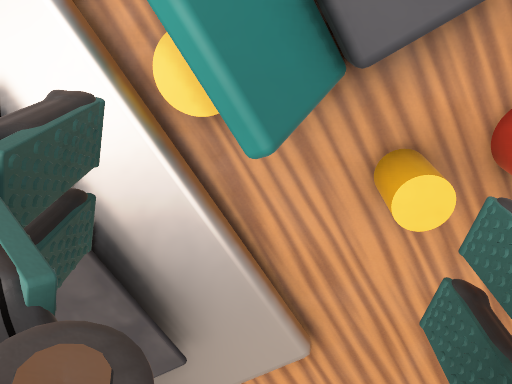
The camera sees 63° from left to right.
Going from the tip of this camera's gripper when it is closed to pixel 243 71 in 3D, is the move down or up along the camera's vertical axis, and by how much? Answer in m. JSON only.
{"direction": "up", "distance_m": 0.066}

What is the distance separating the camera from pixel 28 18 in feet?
0.818

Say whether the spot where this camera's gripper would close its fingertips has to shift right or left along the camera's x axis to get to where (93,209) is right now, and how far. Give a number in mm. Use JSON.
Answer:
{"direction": "left", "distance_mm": 57}

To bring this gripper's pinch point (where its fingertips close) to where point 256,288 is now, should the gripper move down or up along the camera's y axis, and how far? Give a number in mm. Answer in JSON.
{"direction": "down", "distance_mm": 67}

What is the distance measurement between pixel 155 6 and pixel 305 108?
89mm

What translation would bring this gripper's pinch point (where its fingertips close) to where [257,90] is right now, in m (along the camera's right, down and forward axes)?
(-0.007, -0.058, 0.070)

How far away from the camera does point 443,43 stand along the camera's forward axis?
0.270 meters

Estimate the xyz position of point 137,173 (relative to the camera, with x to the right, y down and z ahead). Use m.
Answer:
(-0.082, -0.013, 0.289)

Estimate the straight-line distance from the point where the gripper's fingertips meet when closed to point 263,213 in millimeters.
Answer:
198

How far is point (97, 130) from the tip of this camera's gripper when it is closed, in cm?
5.9

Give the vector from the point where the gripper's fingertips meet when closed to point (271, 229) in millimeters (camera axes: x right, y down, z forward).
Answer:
(5, 20, 203)

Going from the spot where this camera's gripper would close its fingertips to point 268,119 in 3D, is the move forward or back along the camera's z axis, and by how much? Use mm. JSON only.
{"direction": "forward", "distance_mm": 73}

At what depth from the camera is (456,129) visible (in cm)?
29.3

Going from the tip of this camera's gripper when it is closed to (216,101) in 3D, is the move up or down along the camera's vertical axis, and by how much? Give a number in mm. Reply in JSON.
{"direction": "up", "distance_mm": 53}

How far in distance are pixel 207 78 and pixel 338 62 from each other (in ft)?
0.319

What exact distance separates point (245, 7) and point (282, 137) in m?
0.065

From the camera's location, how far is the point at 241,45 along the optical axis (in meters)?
0.196

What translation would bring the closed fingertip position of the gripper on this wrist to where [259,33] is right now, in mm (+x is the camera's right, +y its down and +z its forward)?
(-6, -88, 77)

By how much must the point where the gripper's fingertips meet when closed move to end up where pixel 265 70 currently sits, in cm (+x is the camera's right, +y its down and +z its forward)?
(-0.3, -6.9, 7.6)

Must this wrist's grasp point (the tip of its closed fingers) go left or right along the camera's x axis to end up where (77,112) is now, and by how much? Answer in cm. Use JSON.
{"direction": "left", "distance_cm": 5.0}
